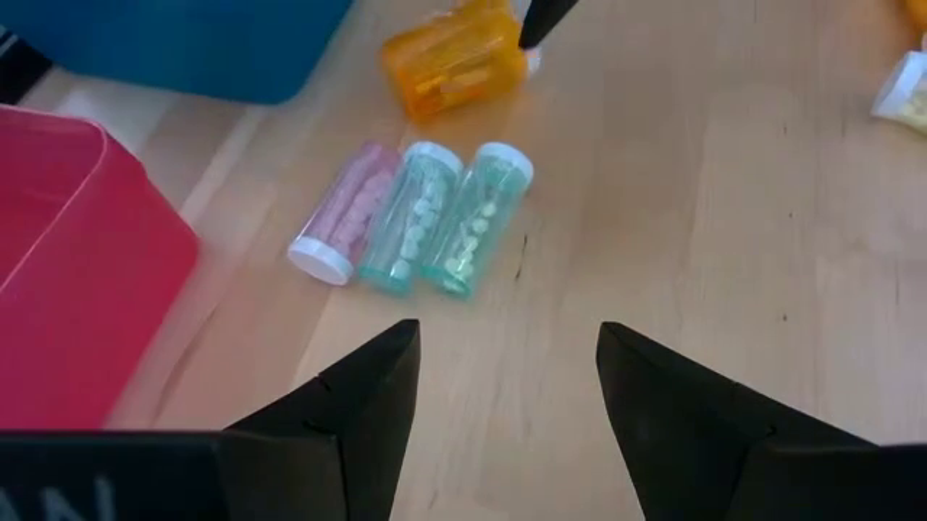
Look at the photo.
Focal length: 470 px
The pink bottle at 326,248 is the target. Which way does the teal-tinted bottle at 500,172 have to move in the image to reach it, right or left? left
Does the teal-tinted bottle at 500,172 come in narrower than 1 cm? nope
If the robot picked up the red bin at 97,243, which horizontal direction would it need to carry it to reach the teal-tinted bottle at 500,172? right
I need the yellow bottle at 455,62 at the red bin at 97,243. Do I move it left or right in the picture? left
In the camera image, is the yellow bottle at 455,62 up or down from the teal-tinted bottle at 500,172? up
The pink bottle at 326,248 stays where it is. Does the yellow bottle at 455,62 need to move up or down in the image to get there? down
